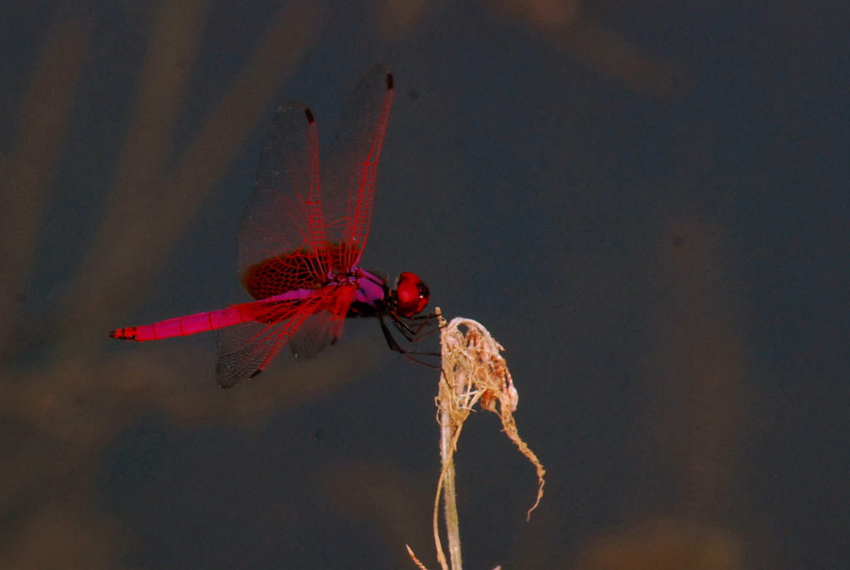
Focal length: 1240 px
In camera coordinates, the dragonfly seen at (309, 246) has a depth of 0.123 metres.
